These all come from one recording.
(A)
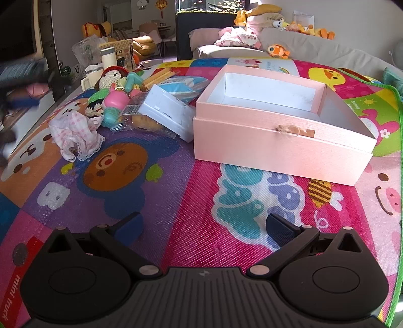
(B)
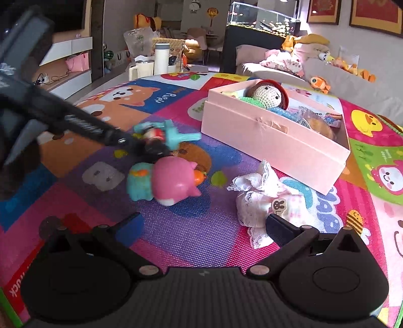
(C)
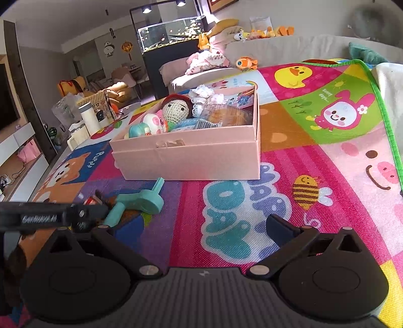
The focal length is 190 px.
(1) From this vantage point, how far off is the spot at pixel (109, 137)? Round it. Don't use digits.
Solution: forty-six centimetres
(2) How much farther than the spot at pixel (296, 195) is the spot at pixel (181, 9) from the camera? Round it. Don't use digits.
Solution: two hundred twenty-five centimetres
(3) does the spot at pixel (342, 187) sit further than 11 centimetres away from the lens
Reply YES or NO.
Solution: YES
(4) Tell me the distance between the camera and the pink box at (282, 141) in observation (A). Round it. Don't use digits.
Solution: sixteen centimetres
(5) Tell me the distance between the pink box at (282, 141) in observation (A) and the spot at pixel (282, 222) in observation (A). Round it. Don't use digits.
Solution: nine centimetres
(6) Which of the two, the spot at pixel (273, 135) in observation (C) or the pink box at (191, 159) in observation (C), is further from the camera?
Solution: the spot at pixel (273, 135) in observation (C)
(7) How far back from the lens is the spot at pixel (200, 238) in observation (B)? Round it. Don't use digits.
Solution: fifteen centimetres
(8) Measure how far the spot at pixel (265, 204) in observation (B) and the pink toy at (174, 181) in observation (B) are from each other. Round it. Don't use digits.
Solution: seven centimetres
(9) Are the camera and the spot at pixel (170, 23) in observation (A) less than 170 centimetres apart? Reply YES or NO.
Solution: NO
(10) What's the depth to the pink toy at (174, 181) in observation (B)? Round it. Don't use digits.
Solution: fifteen centimetres
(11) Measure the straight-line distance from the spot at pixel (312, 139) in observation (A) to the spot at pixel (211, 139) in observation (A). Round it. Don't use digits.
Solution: ten centimetres
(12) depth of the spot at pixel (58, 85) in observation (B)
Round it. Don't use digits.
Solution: one hundred fifty-two centimetres
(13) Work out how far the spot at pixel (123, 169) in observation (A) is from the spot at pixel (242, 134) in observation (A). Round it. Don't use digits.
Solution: thirteen centimetres
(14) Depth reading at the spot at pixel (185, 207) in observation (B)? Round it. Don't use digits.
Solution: seventeen centimetres
